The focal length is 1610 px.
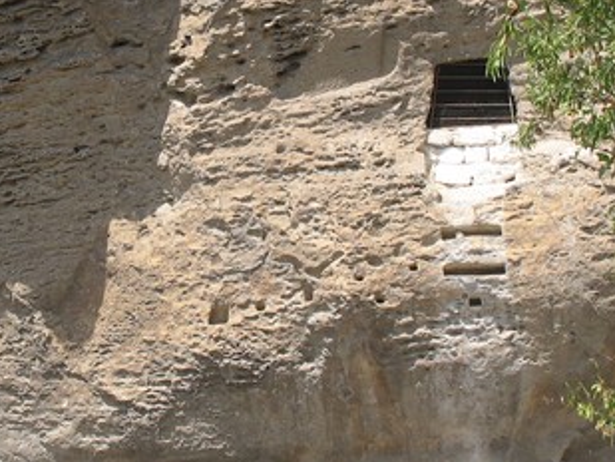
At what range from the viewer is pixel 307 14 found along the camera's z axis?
343 inches

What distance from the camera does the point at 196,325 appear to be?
8.88 meters

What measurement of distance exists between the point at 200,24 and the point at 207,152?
710 mm

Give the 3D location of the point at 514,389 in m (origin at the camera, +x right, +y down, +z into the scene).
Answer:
(1.05, 0.80, 8.40)

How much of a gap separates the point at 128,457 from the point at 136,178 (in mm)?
1588

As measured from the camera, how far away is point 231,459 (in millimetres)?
9005

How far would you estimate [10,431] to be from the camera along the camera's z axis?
9.51 meters

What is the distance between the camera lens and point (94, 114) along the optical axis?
9.29 m

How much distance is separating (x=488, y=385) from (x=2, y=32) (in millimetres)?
3491

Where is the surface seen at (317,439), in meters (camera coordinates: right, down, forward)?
(0.05, 1.12, 8.84)

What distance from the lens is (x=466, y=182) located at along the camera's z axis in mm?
8513

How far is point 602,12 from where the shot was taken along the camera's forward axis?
662 cm

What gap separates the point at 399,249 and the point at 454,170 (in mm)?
522

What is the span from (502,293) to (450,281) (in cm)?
27

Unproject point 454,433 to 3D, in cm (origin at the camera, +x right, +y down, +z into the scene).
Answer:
(77, 105, 859)

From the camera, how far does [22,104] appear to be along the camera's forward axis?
31.1ft

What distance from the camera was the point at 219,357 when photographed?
29.0 ft

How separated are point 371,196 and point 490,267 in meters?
0.73
